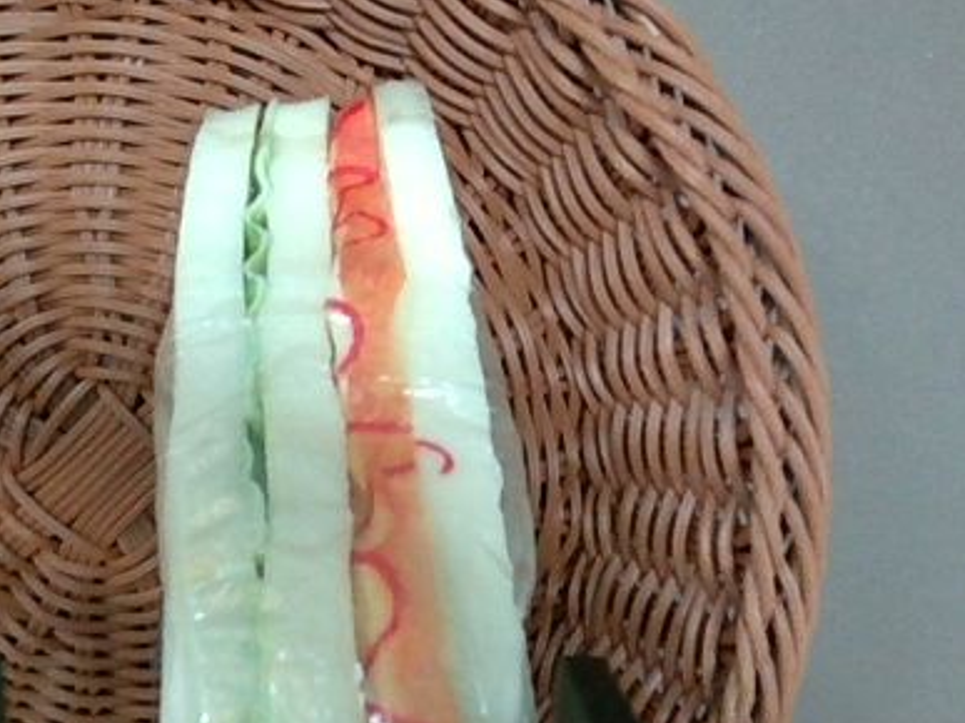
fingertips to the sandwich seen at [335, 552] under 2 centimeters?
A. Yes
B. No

B. No

